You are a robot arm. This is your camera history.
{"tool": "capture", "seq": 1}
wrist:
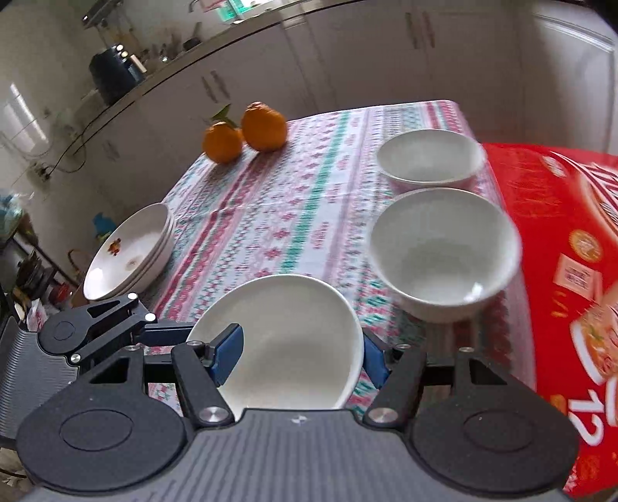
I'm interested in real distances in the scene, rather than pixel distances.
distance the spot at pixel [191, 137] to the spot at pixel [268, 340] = 1326 millimeters
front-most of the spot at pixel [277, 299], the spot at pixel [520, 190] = the spot at pixel [277, 299]
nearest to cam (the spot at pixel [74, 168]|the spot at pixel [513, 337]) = the spot at pixel [513, 337]
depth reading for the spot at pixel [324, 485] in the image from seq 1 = 36 millimeters
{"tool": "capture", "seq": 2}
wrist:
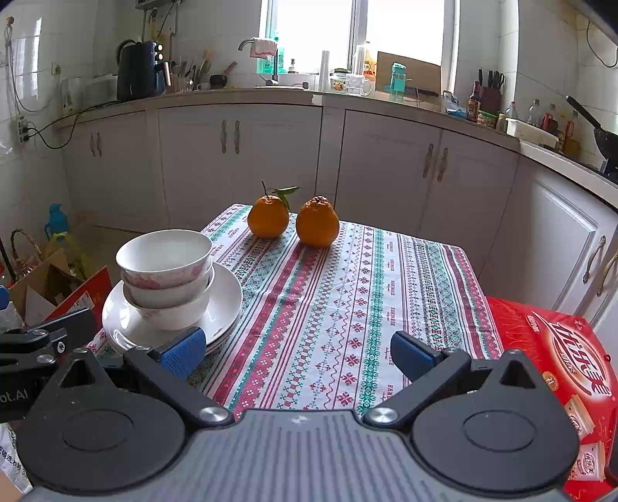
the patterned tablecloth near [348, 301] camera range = 417 millimeters
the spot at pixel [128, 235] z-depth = 1449 millimeters
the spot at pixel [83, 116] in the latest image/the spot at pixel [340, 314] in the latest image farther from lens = the spot at pixel [83, 116] in the latest image
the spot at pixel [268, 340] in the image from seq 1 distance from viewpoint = 168 millimeters
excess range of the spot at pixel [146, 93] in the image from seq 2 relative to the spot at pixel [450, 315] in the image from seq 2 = 639 millimeters
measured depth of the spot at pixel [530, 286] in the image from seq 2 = 769 millimeters
